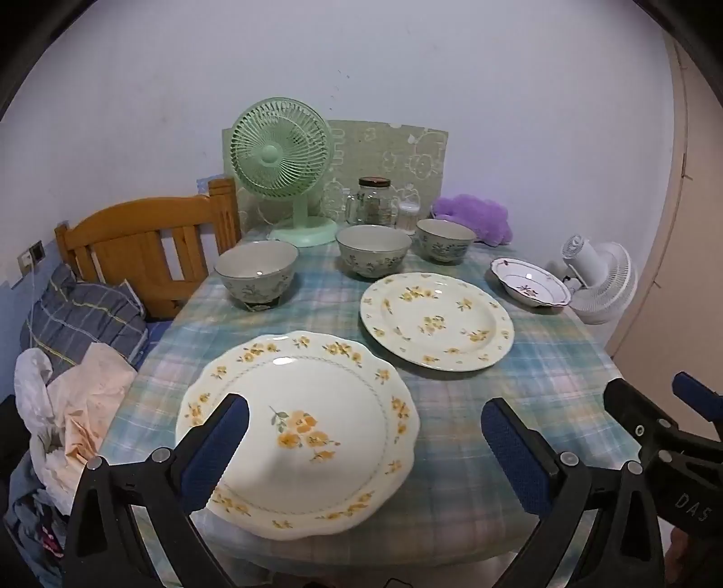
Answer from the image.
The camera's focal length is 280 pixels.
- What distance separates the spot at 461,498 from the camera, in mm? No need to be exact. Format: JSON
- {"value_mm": 190}
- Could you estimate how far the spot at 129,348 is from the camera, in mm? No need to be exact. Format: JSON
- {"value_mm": 628}
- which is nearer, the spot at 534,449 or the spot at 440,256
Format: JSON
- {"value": "spot at 534,449"}
